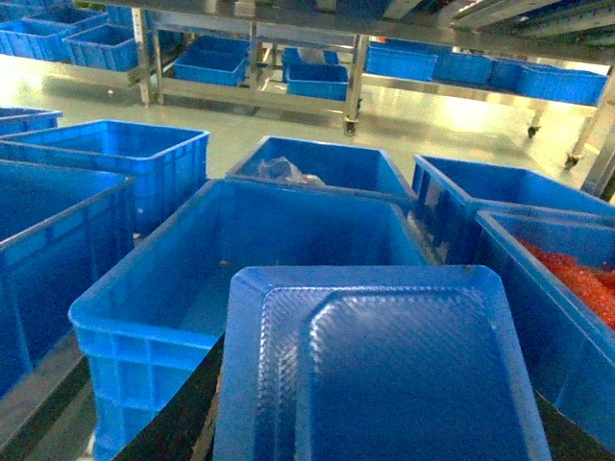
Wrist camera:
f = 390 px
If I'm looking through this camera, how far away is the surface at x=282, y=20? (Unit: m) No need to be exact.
around 0.90m
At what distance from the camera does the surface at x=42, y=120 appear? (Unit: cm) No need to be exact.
around 103cm
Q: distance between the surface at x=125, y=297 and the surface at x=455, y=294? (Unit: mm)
around 351mm
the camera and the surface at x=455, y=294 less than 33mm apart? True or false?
false
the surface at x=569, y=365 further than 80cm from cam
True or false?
false
